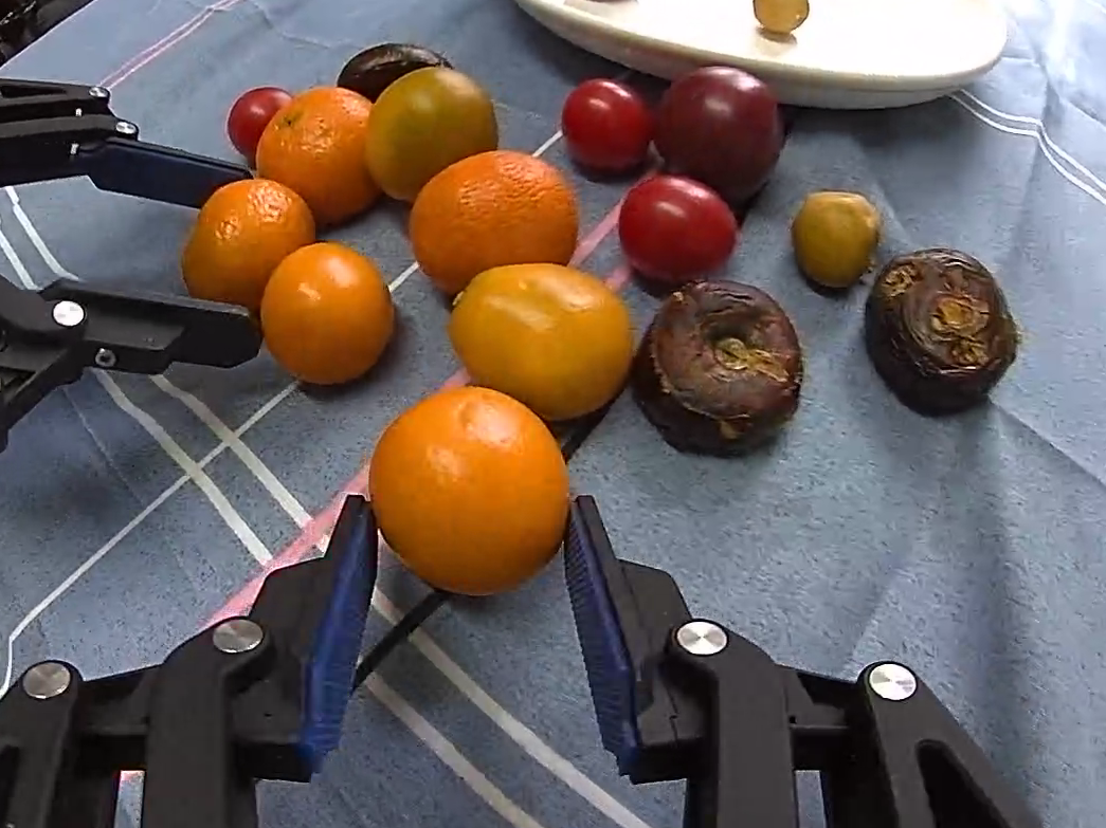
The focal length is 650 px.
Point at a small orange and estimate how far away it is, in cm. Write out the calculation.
Location: (329, 314)
Endpoints: (292, 375), (361, 255)
Size in pixels = sqrt((361 - 292)^2 + (375 - 255)^2) = 138 px
Real size ≈ 3.4 cm
Distance = focal length * real size / size in pixels = 650 * 3.4 / 138 = 16.0 cm
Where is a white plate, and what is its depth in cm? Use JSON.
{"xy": [900, 28], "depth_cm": 23.6}
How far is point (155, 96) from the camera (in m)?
0.288
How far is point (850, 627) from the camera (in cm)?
11.6
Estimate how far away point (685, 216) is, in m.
0.160
